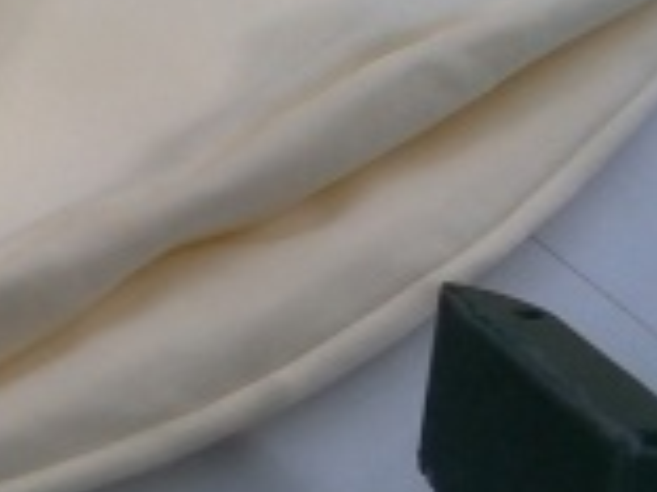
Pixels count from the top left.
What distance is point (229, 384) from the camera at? Close to 142 millimeters.
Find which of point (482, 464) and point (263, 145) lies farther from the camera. It would be point (263, 145).
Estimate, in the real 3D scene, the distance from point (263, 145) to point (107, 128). Around 30 millimeters.
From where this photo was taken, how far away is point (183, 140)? It's 140 millimeters away.
